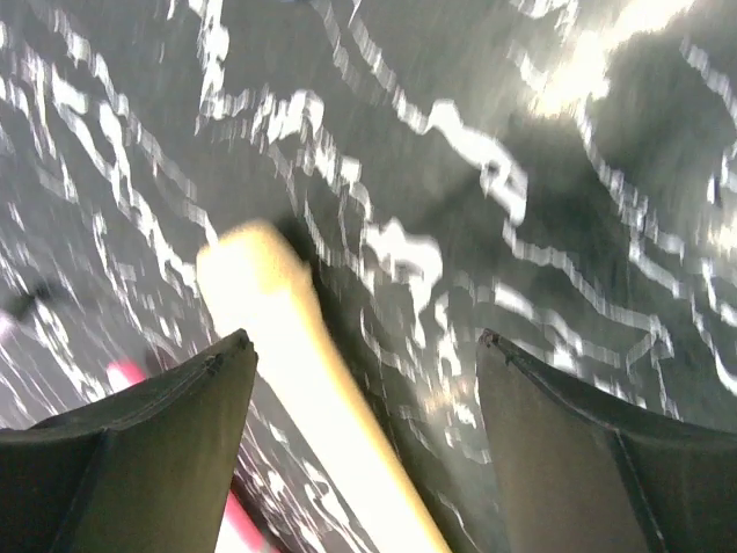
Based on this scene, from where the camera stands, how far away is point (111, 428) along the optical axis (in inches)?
2.73

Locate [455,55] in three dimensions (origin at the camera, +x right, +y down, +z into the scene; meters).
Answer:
(0.031, -0.078, 0.161)

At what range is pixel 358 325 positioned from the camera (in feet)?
0.743

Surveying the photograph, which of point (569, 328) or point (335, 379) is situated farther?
point (335, 379)

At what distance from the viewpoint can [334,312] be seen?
9.09 inches

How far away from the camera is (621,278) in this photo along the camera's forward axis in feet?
0.529

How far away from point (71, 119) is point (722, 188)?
0.329 m

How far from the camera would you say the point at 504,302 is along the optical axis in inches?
7.30

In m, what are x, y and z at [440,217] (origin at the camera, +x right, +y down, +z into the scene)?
(0.030, -0.024, 0.186)

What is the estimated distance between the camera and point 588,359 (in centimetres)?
17.8

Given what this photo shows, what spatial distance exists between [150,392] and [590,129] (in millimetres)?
150

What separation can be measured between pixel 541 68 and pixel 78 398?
0.465 m

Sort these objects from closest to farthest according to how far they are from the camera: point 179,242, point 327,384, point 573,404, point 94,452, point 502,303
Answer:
point 94,452 → point 573,404 → point 502,303 → point 327,384 → point 179,242

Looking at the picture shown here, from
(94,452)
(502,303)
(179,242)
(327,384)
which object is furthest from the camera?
(179,242)

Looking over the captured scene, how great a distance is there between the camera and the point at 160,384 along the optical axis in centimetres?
9.6

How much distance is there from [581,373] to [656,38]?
11.9 centimetres

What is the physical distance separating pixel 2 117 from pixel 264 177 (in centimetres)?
22.9

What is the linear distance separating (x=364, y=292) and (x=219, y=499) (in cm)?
12.1

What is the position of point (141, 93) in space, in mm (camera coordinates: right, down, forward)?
(-120, -97, 240)

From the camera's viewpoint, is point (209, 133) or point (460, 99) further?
point (209, 133)

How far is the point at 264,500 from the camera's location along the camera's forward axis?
0.330 m

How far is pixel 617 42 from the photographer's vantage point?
0.452ft
